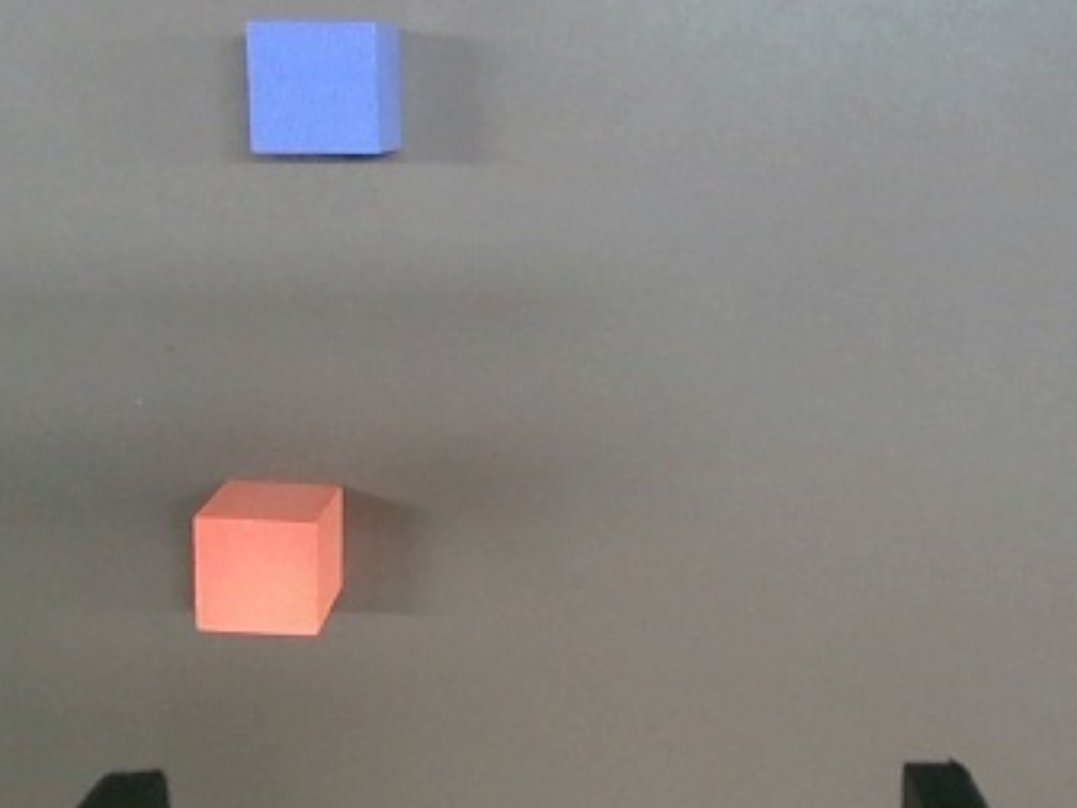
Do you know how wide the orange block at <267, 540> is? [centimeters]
It measures about 7 centimeters.
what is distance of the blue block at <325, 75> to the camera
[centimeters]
Somewhere near 57 centimeters.
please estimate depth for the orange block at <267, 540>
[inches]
Roughly 24 inches from the viewpoint.
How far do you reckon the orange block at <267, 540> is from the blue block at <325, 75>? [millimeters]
That's roughly 228 millimeters.
